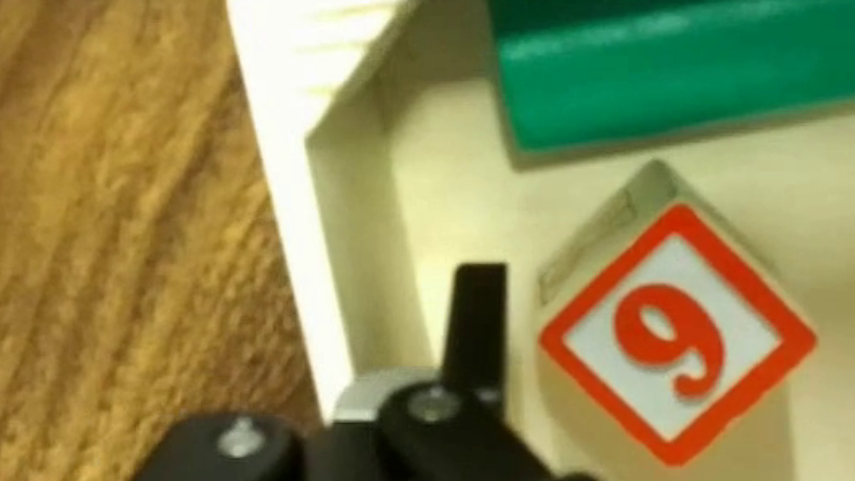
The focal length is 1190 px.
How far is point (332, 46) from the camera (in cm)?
14.6
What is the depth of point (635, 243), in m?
0.171
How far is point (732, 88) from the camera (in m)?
0.169
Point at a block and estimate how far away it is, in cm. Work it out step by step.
Location: (674, 337)
Edges: (589, 397), (744, 242)
Span in pixels = √((744 - 589)² + (397 - 242)²) = 219 px
Physical span ≈ 3.2 cm
Distance from the camera = focal length · physical span / span in pixels = 1190 · 3.2 / 219 = 17.4 cm
